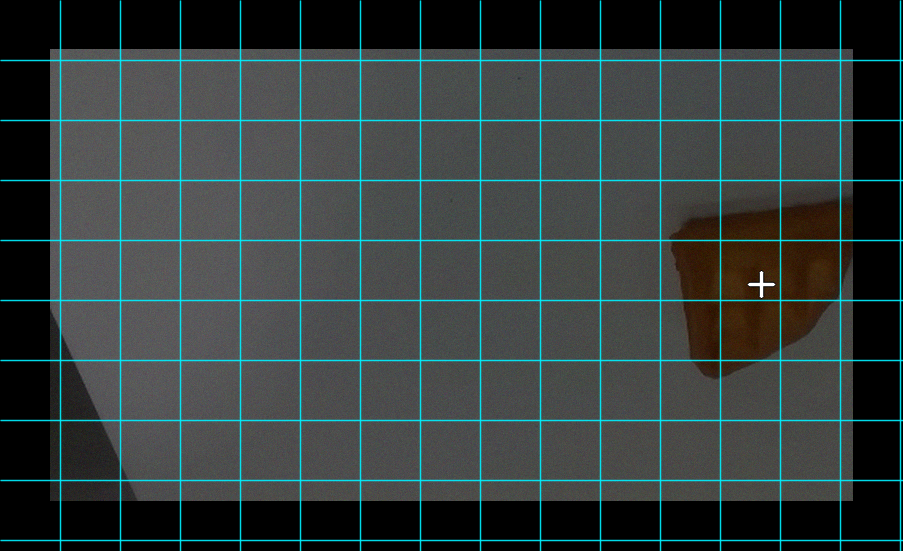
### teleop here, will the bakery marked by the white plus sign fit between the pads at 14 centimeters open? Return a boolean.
true

